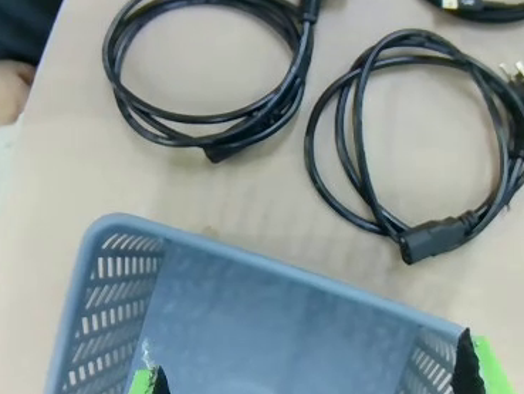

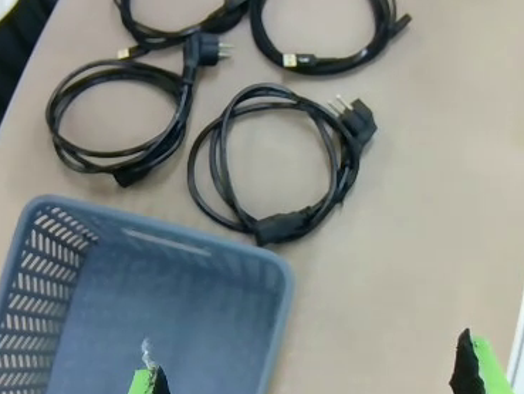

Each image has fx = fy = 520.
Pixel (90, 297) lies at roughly nineteen inches from the camera.
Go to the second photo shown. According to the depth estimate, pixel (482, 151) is twenty inches from the camera.
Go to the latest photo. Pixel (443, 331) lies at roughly eighteen inches from the camera.
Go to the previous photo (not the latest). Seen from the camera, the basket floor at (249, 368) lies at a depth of fifteen inches.
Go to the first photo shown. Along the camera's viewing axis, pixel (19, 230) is sixteen inches out.
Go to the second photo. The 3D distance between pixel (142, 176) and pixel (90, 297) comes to five inches.
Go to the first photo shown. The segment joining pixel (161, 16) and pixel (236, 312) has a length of ten inches.
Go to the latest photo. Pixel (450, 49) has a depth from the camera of twenty-two inches.
